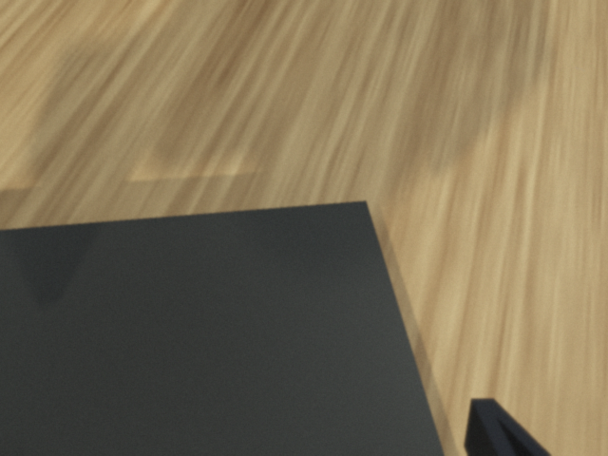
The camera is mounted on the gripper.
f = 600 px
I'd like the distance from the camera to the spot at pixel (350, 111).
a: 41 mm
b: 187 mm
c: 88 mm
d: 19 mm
b: 187 mm
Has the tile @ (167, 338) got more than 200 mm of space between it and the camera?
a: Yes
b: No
b: No
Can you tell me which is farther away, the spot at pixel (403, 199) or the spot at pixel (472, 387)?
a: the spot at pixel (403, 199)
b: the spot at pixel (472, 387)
a: the spot at pixel (403, 199)
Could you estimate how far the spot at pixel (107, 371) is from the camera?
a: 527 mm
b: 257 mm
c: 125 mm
c: 125 mm
